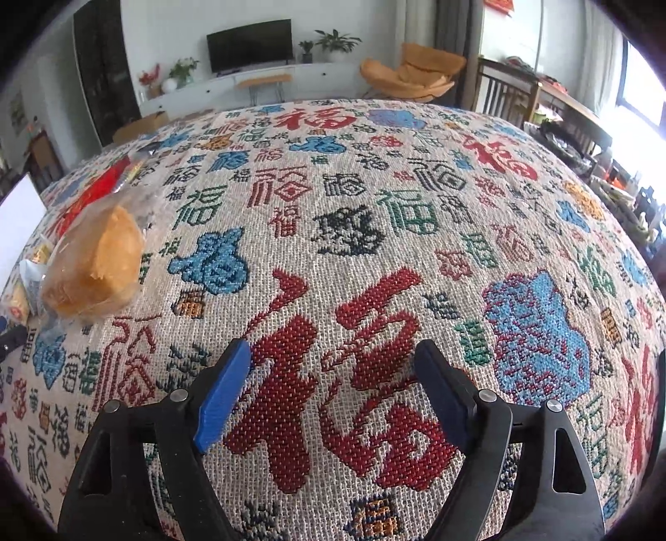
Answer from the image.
> Find the distance between the spot at pixel <152, 262> and the camera.
A: 15.4cm
B: 30.2cm
C: 59.2cm
A
> Estimate the camera's range to the spot at pixel <383, 478>.
A: 7.9cm
B: 4.7cm
C: 2.7cm
D: 1.6cm
A
> Range to the spot at pixel <417, 388>?
A: 2.3cm
B: 10.4cm
C: 3.8cm
D: 6.3cm
B
> The spot at pixel <424, 197> closer than the spot at pixel <240, 146>?
A: No
B: Yes
B
> distance the spot at pixel <433, 186> and the spot at pixel <417, 388>
A: 36.0cm
B: 17.4cm
B
> From this vantage point, how far off is the spot at pixel <291, 301>?
A: 13.4cm
B: 115.4cm
C: 27.5cm
D: 56.4cm
A
> Could you check if the spot at pixel <433, 186> is closer to the camera than 10cm?
A: No
B: Yes
A
> For the log: distance between the spot at pixel <240, 146> and the spot at pixel <383, 478>?
A: 20.9cm
B: 32.6cm
C: 13.3cm
B
